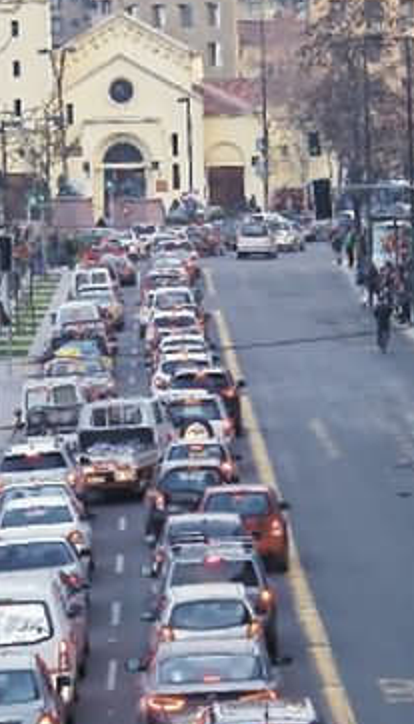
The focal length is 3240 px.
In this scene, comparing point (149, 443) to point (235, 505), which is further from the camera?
point (149, 443)

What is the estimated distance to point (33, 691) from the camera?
3047cm

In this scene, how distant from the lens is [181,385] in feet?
210

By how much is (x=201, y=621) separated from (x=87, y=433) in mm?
21158

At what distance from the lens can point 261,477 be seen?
2202 inches

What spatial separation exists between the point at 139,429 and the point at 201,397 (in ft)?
17.2

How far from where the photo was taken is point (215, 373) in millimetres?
64707

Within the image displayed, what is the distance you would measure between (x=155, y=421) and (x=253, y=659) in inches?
1019

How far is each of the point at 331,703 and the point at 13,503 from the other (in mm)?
12977

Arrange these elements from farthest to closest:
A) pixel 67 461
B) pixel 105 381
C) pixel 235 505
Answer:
pixel 105 381 > pixel 67 461 > pixel 235 505

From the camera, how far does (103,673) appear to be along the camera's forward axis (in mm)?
36725

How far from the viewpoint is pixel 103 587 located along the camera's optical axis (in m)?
43.7

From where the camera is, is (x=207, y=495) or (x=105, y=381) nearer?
(x=207, y=495)

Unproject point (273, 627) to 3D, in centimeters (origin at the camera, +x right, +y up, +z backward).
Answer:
(76, -305, -3724)

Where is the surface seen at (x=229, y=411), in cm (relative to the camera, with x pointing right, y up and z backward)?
(43, -95, -6262)

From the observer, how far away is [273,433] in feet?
208

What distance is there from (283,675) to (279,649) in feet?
5.77

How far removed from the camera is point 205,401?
195 ft

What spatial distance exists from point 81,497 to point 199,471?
3191mm

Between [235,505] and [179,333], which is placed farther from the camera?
[179,333]

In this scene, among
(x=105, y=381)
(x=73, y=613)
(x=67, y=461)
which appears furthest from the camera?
(x=105, y=381)

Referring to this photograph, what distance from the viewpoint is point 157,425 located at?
56790 mm

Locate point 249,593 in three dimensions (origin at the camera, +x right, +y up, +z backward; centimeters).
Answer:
(48, -265, -3710)
